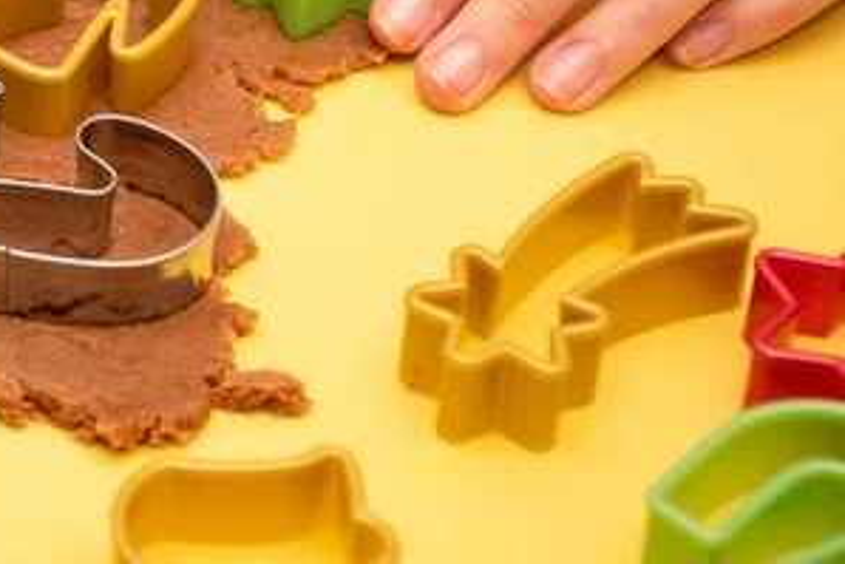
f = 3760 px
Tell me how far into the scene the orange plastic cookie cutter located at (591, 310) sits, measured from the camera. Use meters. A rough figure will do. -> 0.60 meters
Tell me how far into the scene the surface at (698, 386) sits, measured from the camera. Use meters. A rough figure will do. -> 0.61 meters
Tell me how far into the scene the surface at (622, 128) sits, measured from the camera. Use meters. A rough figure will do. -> 0.65 meters
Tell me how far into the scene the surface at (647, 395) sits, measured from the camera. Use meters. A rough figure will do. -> 0.61 meters
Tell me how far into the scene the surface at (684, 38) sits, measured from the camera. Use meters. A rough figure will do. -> 0.66 meters
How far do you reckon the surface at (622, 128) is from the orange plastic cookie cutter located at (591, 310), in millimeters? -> 58 millimeters
